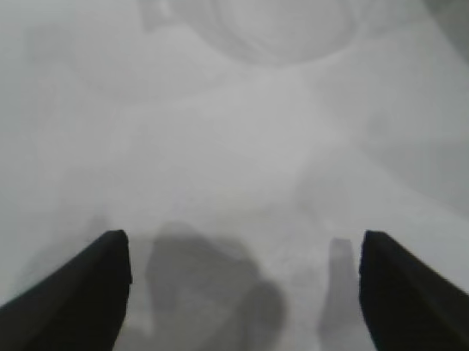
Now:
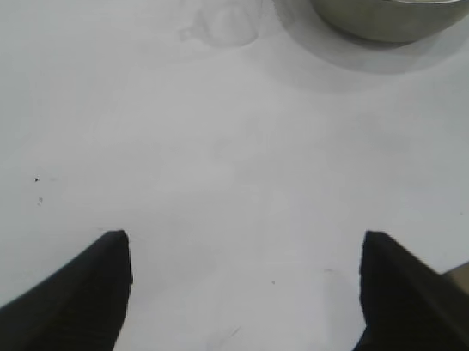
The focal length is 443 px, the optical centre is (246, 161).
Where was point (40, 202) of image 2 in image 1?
out of view
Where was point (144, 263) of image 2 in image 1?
out of view
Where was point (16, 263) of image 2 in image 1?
out of view
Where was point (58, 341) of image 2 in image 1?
on the gripper
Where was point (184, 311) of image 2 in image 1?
out of view
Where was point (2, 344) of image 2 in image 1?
on the gripper
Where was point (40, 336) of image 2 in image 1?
on the gripper
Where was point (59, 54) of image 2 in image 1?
out of view
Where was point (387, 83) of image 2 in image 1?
out of view
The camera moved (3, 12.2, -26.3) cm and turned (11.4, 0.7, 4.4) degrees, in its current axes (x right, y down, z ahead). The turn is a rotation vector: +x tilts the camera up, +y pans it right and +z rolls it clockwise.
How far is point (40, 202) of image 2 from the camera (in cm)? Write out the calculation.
In image 1: out of view, so can't triangulate
Depth by eye: about 35.7 cm
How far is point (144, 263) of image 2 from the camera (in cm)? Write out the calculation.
In image 1: out of view, so can't triangulate
Depth by eye: about 33.3 cm
